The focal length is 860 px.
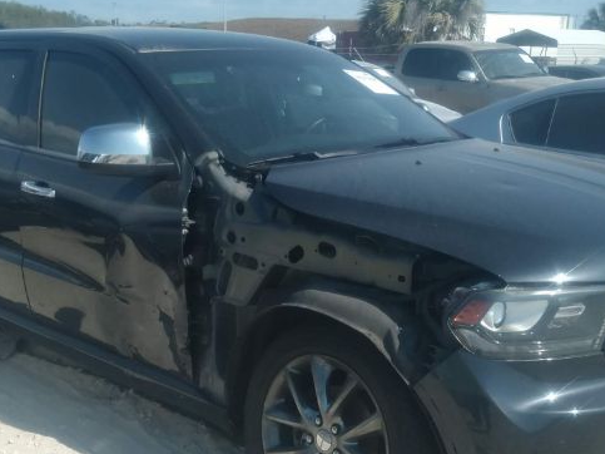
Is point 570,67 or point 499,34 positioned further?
point 499,34

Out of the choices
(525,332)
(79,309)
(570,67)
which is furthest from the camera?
(570,67)

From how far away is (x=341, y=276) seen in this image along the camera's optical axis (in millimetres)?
2897

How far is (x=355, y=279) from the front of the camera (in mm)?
2856

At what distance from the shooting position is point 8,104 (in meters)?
4.35

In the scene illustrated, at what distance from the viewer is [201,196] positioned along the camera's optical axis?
10.9ft

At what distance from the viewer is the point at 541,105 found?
5.82m

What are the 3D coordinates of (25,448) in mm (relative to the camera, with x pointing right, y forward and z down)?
(-1320, 4007, 1053)

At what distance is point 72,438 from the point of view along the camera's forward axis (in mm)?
4095

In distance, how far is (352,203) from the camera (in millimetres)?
2957

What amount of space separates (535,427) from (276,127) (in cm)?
178

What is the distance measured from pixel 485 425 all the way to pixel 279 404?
888 millimetres

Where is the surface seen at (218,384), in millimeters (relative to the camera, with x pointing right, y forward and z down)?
(-333, 3361, 623)

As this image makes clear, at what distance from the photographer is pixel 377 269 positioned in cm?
280

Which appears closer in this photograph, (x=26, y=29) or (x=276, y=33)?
(x=26, y=29)

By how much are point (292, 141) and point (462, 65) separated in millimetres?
9967

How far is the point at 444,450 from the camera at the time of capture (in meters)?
2.62

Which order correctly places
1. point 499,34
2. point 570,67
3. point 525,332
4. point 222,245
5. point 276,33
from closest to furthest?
point 525,332, point 222,245, point 570,67, point 276,33, point 499,34

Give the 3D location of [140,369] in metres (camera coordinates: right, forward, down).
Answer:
(-0.70, 3.66, 0.61)

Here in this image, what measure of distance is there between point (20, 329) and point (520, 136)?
3.47 m

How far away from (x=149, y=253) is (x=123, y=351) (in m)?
0.56

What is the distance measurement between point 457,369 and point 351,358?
1.30 feet
